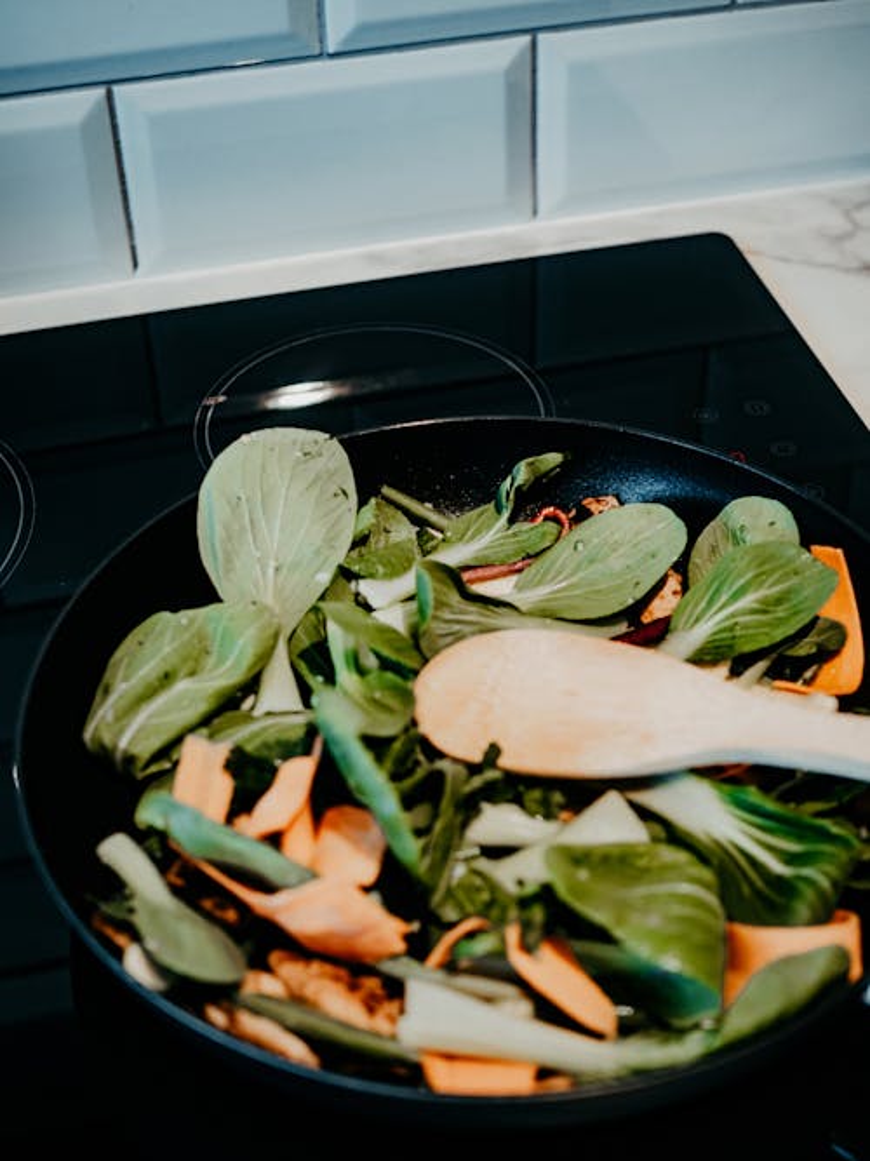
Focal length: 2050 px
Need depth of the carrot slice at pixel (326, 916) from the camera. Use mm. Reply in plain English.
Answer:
The carrot slice at pixel (326, 916) sits 638 mm from the camera.
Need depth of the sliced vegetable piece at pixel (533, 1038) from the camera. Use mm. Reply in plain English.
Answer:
The sliced vegetable piece at pixel (533, 1038) sits 625 mm from the camera.
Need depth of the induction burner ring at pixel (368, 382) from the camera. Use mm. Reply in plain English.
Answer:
The induction burner ring at pixel (368, 382) sits 933 mm from the camera.
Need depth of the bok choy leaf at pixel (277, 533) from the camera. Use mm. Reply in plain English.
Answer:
The bok choy leaf at pixel (277, 533) sits 780 mm from the camera.
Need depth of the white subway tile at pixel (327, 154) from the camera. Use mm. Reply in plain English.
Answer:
The white subway tile at pixel (327, 154) sits 975 mm from the camera.
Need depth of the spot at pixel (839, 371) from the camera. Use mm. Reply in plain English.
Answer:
The spot at pixel (839, 371) sits 938 mm from the camera.
